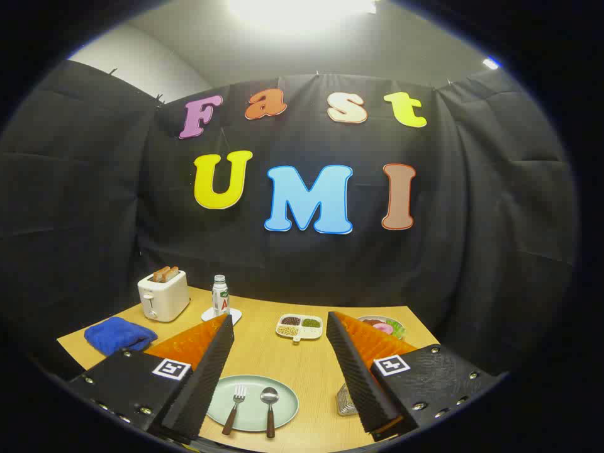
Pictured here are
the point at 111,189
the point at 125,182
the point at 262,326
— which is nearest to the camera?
the point at 262,326

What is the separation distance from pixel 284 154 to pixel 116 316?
1064 millimetres

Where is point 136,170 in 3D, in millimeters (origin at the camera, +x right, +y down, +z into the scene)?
(-1026, -433, 948)

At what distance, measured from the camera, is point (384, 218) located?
81.9 centimetres

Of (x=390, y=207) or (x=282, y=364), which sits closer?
(x=282, y=364)

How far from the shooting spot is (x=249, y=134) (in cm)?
88.6

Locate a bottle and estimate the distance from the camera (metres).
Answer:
(220, 296), 0.632 metres

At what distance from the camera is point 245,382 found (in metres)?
0.333

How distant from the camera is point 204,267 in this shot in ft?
3.020

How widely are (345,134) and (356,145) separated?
74mm

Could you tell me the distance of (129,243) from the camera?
932 millimetres

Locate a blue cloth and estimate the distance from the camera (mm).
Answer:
(119, 334), 320 mm

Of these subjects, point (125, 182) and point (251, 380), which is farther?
point (125, 182)

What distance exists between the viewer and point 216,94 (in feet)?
2.980

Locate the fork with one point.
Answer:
(234, 409)

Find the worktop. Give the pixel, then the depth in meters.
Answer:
(301, 362), 0.463 meters

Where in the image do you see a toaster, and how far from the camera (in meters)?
(163,294), 0.542 meters

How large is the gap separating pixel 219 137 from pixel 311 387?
120.9cm

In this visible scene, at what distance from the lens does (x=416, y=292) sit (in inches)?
31.67

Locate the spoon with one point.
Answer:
[270,409]

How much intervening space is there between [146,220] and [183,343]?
1.226m

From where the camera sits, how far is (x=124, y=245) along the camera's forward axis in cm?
89.8

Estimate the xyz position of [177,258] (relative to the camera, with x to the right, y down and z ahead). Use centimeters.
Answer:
(-65.9, 19.1, 94.1)
